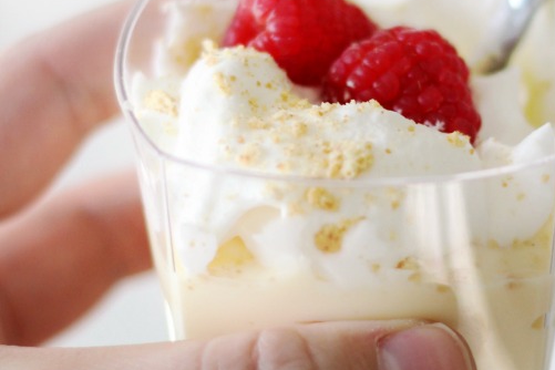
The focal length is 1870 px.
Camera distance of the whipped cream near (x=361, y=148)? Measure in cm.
23.1
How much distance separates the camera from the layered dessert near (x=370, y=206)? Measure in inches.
9.0
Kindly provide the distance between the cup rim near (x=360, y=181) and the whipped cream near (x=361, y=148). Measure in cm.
0.7
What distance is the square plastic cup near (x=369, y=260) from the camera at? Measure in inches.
9.1
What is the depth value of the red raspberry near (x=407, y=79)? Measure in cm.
24.6
